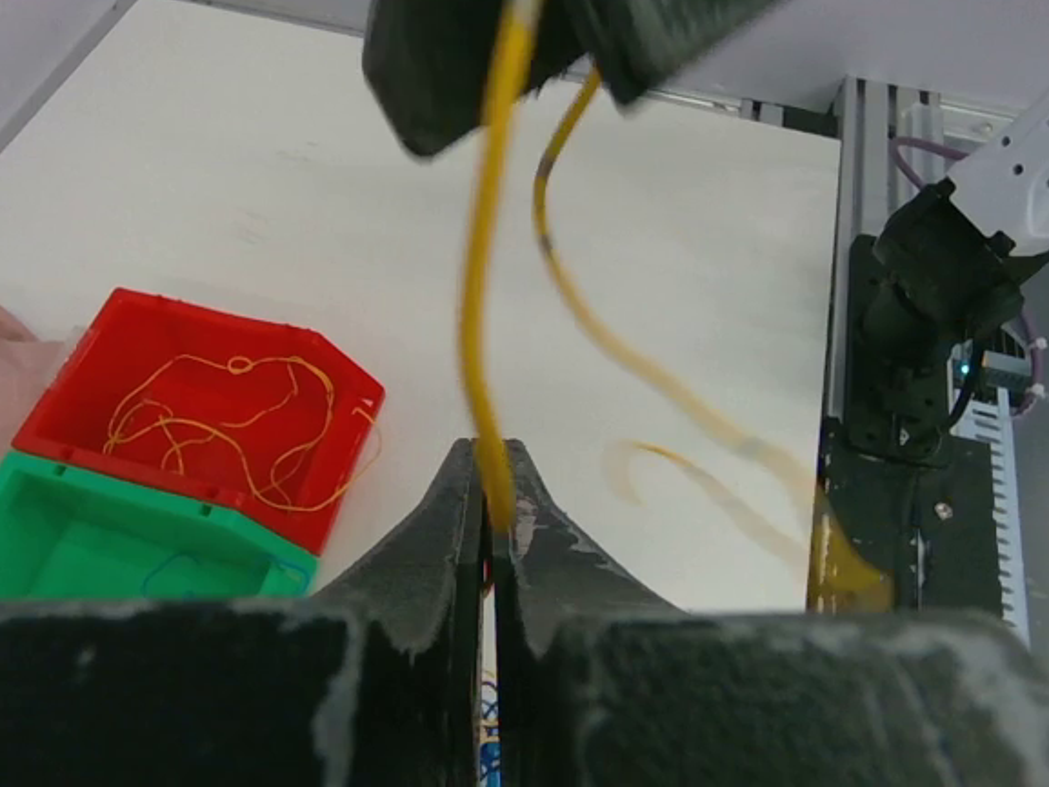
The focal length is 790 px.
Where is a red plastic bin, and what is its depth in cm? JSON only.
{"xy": [148, 328], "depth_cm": 51.5}
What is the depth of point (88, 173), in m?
0.662
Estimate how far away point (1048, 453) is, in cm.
54.7
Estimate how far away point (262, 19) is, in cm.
77.9
